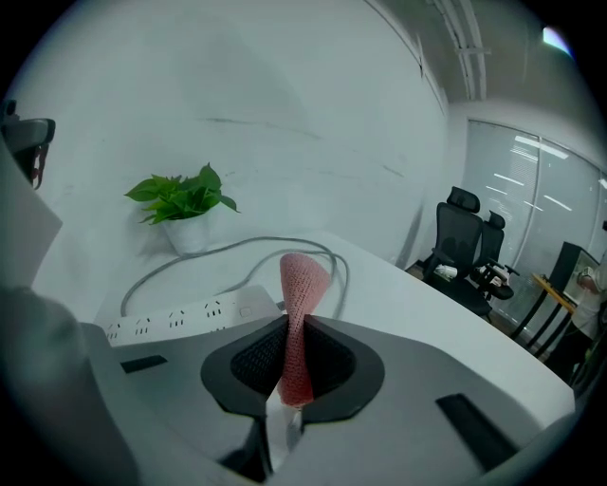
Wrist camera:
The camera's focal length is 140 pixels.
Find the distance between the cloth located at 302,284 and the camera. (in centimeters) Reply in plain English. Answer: The camera is separated from the cloth located at 302,284 by 11.3 cm.
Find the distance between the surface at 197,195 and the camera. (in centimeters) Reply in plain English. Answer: The camera is separated from the surface at 197,195 by 25.2 cm.
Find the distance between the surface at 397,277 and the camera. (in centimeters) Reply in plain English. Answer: The camera is separated from the surface at 397,277 by 29.5 cm.
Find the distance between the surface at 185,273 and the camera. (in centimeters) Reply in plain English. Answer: The camera is separated from the surface at 185,273 by 22.5 cm.
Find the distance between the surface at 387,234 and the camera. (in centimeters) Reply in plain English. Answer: The camera is separated from the surface at 387,234 by 91.8 cm.
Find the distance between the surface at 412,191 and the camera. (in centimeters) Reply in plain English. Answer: The camera is separated from the surface at 412,191 by 90.9 cm.
